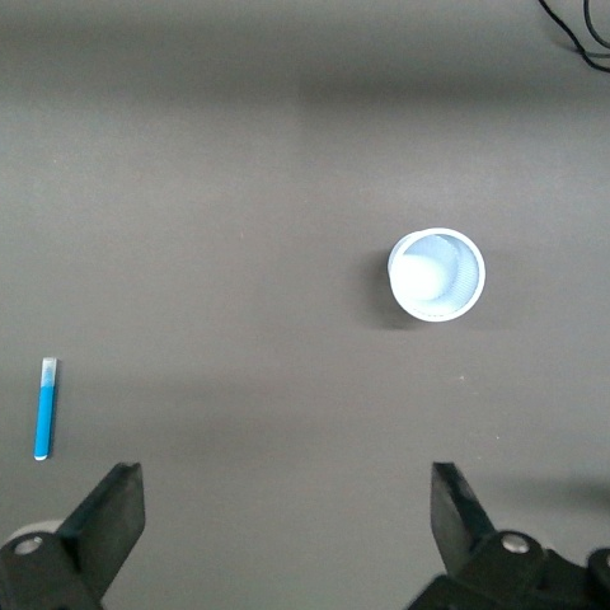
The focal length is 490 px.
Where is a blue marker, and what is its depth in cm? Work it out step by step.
Pixel: (46, 408)
Endpoints: (40, 460), (51, 357)
Size in pixels = √((51 − 40)² + (460 − 357)²) = 104 px
Actual size ≈ 13.5 cm
Depth = focal length × actual size / size in pixels = 490 × 13.5 / 104 = 63.6 cm
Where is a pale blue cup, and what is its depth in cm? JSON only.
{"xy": [437, 275], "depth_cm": 56.5}
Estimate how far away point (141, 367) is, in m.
0.61
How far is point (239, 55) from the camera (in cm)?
55.3
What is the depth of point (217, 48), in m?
0.55
